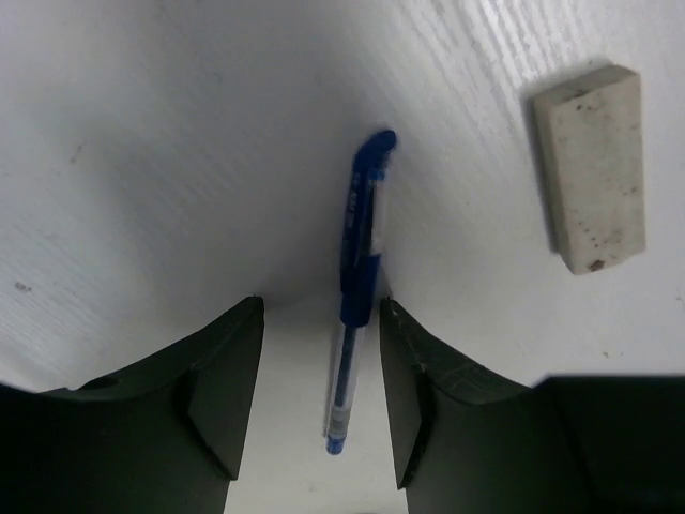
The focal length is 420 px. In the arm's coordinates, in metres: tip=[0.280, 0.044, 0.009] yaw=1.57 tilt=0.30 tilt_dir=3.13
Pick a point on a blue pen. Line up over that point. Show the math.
Blue pen: at (362, 232)
Going straight down, the gripper lands at: (319, 304)
Gap right in the picture ≈ 0.014 m
Gap up in the picture ≈ 0.033 m
Picture right, in the arm's axes = (cos(yaw), sin(yaw)) = (cos(1.57), sin(1.57)) = (0.001, 1.000)
Picture up, in the arm's axes = (-sin(yaw), cos(yaw)) = (-1.000, 0.001)
Move = gap right × picture right + gap up × picture up = 0.014 × (0.001, 1.000) + 0.033 × (-1.000, 0.001) = (-0.033, 0.014) m
New position = tip + move = (0.280, 0.044) + (-0.033, 0.014) = (0.247, 0.058) m
Length of the move = √((-0.033)² + 0.014²) = 0.036 m
Lined up before the move (within 0.02 m)? 0.036 ≥ 0.02, so no
